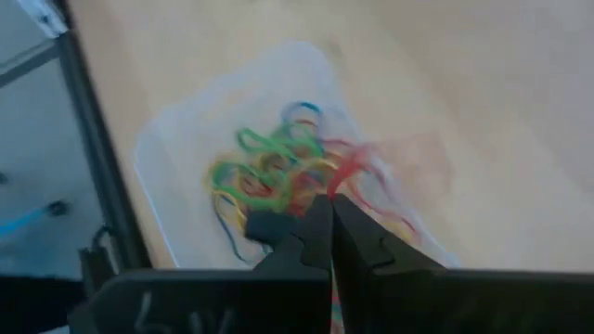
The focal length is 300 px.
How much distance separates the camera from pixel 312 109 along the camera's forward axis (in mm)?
260

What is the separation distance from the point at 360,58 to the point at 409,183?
0.118 metres

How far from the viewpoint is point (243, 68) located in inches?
11.25

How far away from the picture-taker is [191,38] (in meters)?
0.303

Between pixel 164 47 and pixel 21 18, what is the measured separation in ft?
0.633

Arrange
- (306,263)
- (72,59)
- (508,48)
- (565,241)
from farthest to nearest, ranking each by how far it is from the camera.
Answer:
1. (72,59)
2. (508,48)
3. (565,241)
4. (306,263)

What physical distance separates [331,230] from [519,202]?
0.210m

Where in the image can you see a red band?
[345, 172]

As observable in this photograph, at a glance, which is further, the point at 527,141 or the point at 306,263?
the point at 527,141

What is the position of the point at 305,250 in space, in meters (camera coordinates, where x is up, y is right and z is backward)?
(-0.019, 0.002, -0.067)

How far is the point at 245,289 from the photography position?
0.033m

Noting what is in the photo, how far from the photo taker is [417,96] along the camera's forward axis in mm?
254

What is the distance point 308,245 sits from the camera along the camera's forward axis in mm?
69

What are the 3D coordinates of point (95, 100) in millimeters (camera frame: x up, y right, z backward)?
(67, -204, -304)

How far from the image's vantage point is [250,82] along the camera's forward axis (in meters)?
0.281

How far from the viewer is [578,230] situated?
0.700ft

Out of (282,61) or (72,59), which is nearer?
(282,61)

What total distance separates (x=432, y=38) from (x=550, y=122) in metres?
0.116
